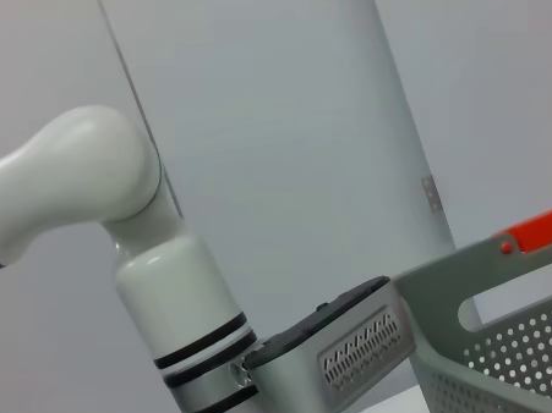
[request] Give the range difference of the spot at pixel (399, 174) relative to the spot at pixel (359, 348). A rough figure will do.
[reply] About 47 cm.
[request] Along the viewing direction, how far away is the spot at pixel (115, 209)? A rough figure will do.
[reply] About 41 cm.
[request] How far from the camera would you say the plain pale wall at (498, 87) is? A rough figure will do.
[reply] About 82 cm.
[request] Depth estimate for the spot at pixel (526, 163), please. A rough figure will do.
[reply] About 84 cm.
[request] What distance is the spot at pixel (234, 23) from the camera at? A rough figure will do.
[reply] About 84 cm.
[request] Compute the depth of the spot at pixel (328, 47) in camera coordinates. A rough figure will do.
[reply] About 87 cm.
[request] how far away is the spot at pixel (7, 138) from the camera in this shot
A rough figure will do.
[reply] About 78 cm.
